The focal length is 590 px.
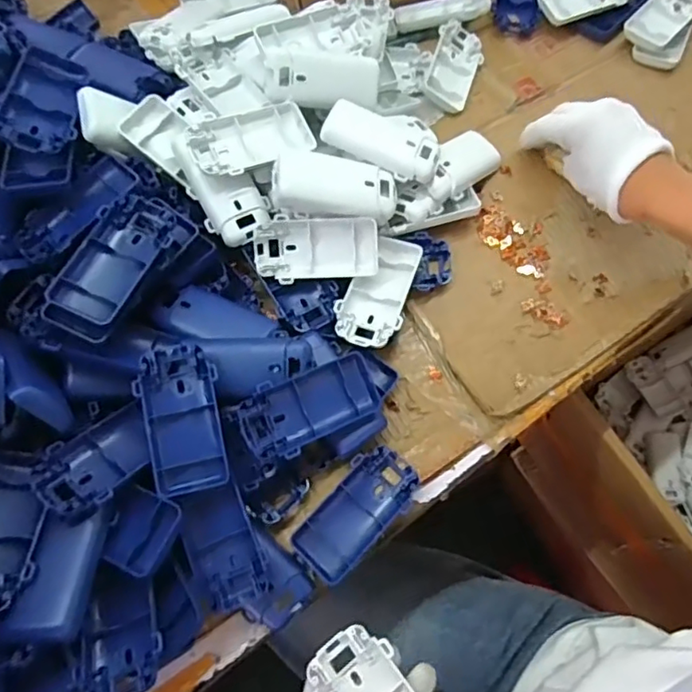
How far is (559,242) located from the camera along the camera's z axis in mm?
494

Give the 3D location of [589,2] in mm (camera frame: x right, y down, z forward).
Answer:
(243, -342, 557)

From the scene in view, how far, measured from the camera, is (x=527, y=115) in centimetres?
54.0

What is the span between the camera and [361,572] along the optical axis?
0.574 metres

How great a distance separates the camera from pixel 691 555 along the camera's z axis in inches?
20.13

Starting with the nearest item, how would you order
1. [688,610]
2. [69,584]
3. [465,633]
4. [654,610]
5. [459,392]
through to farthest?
[69,584] < [459,392] < [465,633] < [688,610] < [654,610]

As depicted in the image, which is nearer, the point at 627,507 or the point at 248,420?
the point at 248,420

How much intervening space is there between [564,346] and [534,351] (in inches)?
0.95

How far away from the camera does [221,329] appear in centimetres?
44.3

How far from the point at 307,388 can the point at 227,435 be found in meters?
0.063

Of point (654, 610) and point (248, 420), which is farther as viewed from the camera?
point (654, 610)

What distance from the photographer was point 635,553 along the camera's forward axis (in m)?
0.633

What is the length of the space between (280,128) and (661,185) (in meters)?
0.296

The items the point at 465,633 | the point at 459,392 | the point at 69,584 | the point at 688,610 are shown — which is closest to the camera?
the point at 69,584

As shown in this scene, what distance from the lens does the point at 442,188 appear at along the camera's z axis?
18.60 inches

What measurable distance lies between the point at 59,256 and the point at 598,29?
1.738 ft

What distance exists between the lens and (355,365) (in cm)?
42.8

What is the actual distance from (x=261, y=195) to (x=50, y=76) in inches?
7.00

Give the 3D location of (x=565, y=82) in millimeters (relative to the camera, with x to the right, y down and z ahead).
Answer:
(214, -256, 548)

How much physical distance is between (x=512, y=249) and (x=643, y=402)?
0.410 meters

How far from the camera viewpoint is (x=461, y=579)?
1.937 ft

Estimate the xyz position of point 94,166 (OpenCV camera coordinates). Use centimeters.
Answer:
(-18.8, -13.7, 46.0)

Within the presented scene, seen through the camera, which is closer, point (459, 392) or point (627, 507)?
point (459, 392)
